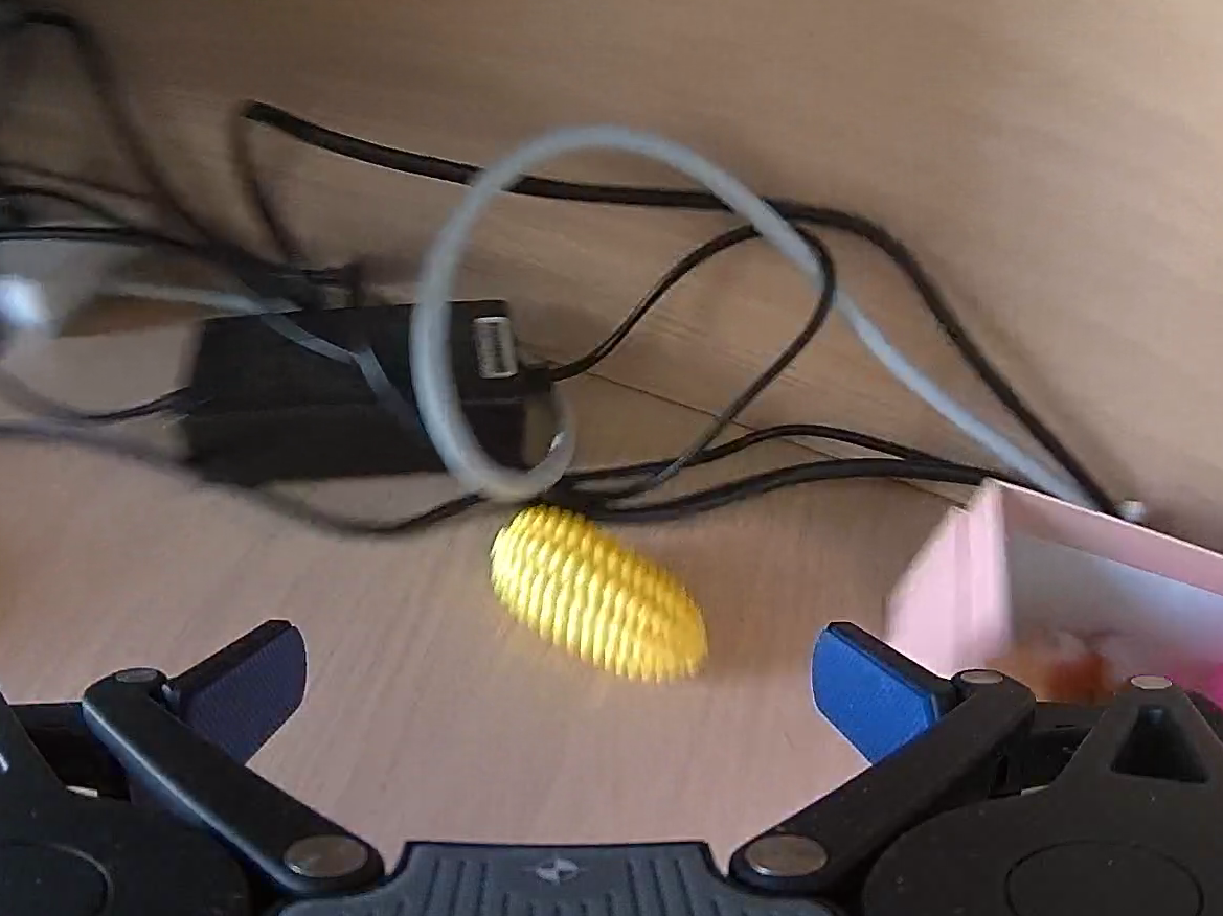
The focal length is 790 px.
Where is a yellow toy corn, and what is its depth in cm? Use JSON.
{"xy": [597, 596], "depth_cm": 20.5}
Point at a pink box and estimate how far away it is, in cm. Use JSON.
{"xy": [1163, 607], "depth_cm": 18.1}
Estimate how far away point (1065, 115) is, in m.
0.163
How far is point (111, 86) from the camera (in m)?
0.272
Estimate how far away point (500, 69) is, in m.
0.220
